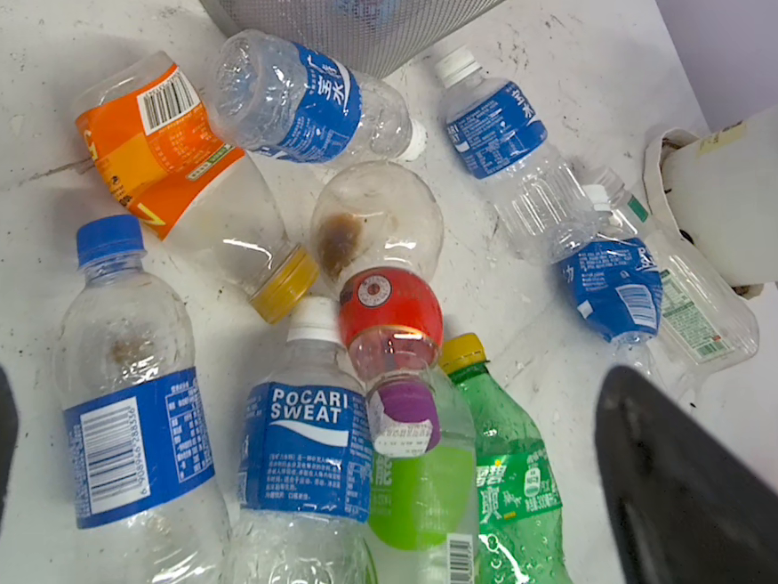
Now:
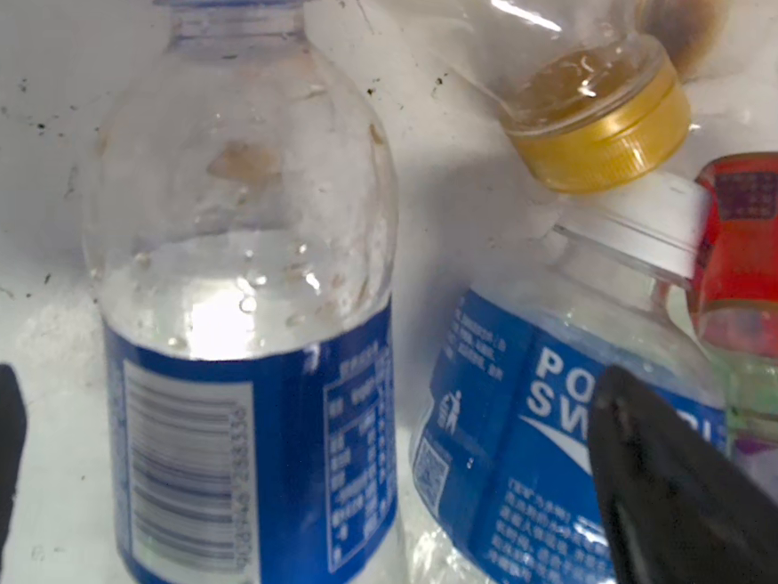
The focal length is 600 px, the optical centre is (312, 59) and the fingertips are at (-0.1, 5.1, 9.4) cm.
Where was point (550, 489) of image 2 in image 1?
[289, 449]
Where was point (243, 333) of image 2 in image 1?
[128, 381]
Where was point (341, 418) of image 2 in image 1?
[175, 411]
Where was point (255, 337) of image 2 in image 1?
[133, 381]
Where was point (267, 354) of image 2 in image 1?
[139, 383]
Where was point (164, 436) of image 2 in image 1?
[97, 438]
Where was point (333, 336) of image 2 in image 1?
[166, 374]
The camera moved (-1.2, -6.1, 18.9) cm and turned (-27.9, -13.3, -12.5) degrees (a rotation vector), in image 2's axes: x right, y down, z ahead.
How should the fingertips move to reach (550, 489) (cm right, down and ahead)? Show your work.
Match in image 1: (289, 449)
Lens distortion: small
Corrected for the turn = (289, 449) rotated by (27.9, 13.3, 12.5) degrees = (381, 117)
Parallax in y = 117 − 489 = -372 px
Pixels from centre = 117 − 59 = 58 px
Depth = (focal length × move down − pixels from centre × move ahead) ÷ parallax = (600 × (-6.1) − 58 × 18.9) ÷ (-372) = (-3660 − 1096.2) ÷ (-372) = -4756.2 ÷ (-372) = 12.8 cm
Right of the camera ≈ 5.1 cm
Down from the camera ≈ 8.6 cm
Offset = (right, down, depth) − fingertips = (5.1, 8.6, 12.8) − (-0.1, 5.1, 9.4) = (5.2, 3.5, 3.4) cm
If I closed now, would that point be between the fingertips? no
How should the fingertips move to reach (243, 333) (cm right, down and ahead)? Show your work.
Match in image 1: (128, 381)
Lens distortion: small, but non-square pixels can throw off triangulation
Estimated depth ≈ 9.4 cm
Right of the camera ≈ -1.1 cm
Down from the camera ≈ 4.0 cm
Offset = (right, down, depth) − fingertips = (-1.1, 4.0, 9.4) − (-0.1, 5.1, 9.4) = (-1.0, -1.1, 0.0) cm
If I closed now, would that point be between the fingertips? maybe
